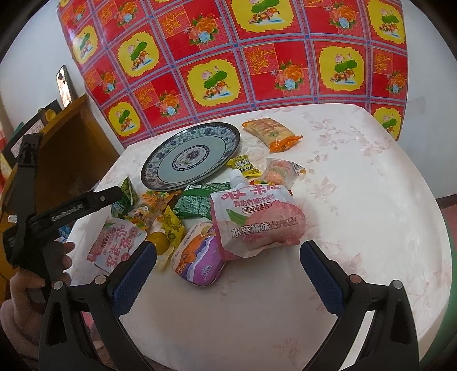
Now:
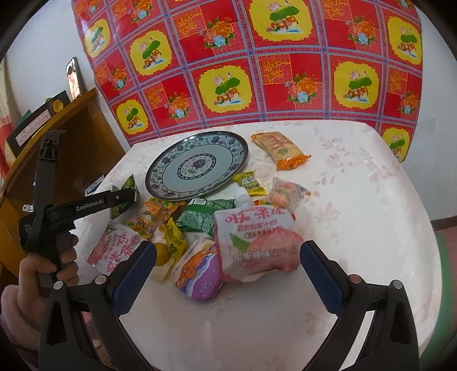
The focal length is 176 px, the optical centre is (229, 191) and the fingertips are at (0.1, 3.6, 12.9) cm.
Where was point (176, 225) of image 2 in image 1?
[173, 212]
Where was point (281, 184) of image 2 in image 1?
[274, 163]
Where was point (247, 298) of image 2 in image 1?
[250, 278]
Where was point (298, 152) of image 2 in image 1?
[289, 134]
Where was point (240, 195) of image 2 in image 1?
[235, 177]
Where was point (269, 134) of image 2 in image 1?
[260, 120]
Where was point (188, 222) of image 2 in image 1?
[185, 208]
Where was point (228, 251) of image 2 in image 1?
[226, 226]
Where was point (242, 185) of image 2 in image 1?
[237, 168]
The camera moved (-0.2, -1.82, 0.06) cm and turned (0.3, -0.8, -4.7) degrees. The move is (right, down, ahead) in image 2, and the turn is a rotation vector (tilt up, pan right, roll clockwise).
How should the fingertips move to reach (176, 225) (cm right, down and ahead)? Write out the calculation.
Match in image 1: (173, 212)
Lens distortion: small
Without the rotation = (173, 212) rotated by (-0.3, 0.8, 4.7) degrees = (174, 208)
Disparity in y = 208 - 225 = -17 px
Pixels from centre = 208 - 191 = 17 px
Depth = (focal length * move down - pixels from centre * move ahead) / disparity = (176 * (-1.82) - 17 * 0.06) / (-17) = (-320.32 - 1.02) / (-17) = -321.34 / (-17) = 18.9 cm
Right of the camera ≈ -5.9 cm
Down from the camera ≈ 3.9 cm
From the fingertips = (right, down, depth) - fingertips = (-5.9, 3.9, 18.9) - (0.1, 3.6, 12.9) = (-6.0, 0.3, 6.0) cm
Between the fingers? no
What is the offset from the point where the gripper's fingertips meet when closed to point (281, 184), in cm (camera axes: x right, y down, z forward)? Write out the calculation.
Match in image 1: (274, 163)
Lens distortion: small
Without the rotation = (274, 163) rotated by (-0.3, 0.8, 4.7) degrees = (279, 168)
Disparity in y = 168 - 184 = -16 px
Pixels from centre = 168 - 191 = -23 px
Depth = (focal length * move down - pixels from centre * move ahead) / disparity = (176 * (-1.82) - (-23) * 0.06) / (-16) = (-320.32 - (-1.38)) / (-16) = -318.94 / (-16) = 19.9 cm
Right of the camera ≈ 6.1 cm
Down from the camera ≈ -0.8 cm
From the fingertips = (right, down, depth) - fingertips = (6.1, -0.8, 19.9) - (0.1, 3.6, 12.9) = (6.0, -4.4, 7.0) cm
Between the fingers? no
